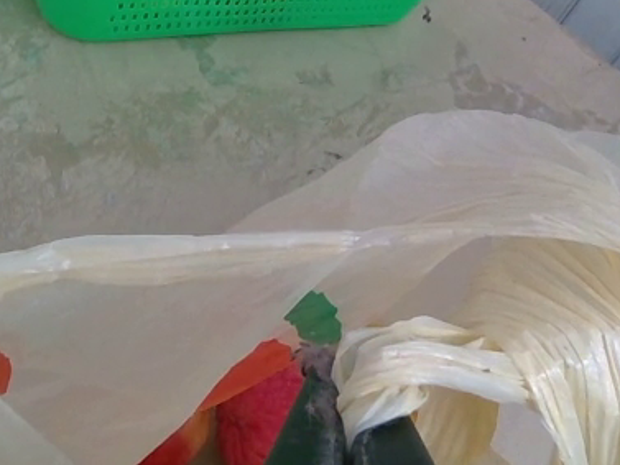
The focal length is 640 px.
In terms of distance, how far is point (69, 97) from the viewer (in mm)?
401

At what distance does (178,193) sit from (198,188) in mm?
13

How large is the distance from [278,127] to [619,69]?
464mm

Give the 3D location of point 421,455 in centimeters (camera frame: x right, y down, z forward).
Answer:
(1.1, 2.2, 6.7)

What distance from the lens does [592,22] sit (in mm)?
687

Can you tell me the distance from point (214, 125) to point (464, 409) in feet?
1.176

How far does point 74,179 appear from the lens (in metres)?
0.372

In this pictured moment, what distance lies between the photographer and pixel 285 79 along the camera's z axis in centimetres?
47.1

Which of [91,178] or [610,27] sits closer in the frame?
[91,178]

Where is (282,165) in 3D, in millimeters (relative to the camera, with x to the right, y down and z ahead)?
(-18, -45, 426)

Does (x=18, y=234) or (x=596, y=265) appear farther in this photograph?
(x=18, y=234)

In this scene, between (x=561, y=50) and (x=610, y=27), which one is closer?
(x=561, y=50)

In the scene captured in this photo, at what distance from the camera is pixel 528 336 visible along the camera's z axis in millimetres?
92

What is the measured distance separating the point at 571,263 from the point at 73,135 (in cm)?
34.8

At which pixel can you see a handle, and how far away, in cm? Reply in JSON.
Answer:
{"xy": [443, 357], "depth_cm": 8.2}

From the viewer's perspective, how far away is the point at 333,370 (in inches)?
3.24

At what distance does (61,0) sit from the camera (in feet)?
1.264

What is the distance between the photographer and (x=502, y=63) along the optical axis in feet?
1.889
